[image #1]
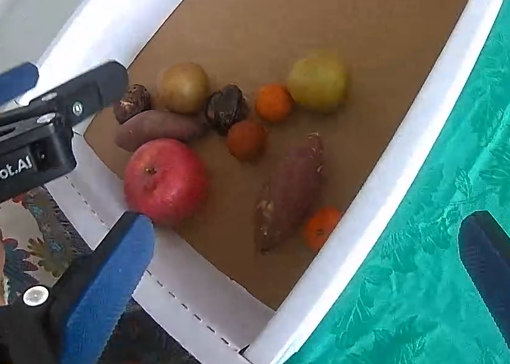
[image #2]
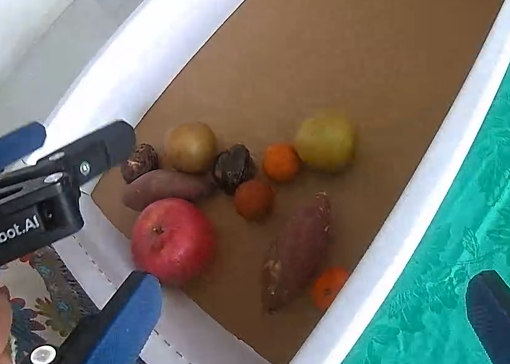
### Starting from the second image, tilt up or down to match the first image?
down

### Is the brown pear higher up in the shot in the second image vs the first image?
no

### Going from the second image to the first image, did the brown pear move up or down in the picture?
up

